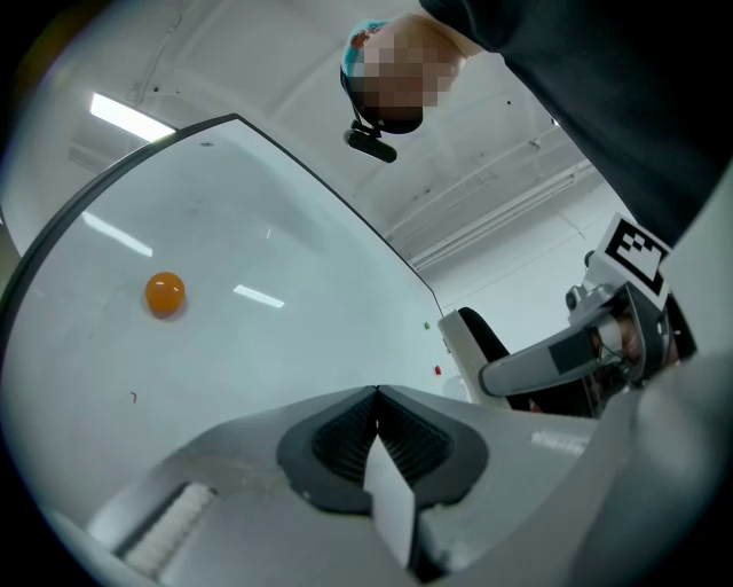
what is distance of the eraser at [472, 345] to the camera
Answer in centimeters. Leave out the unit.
11.9
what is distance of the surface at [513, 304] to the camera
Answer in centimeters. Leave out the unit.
201.1
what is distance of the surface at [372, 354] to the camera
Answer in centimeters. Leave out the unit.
25.9
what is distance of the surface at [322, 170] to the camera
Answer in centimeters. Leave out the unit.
209.3
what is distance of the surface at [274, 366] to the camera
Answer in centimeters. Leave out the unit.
13.4
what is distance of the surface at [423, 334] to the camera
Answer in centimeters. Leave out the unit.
51.5
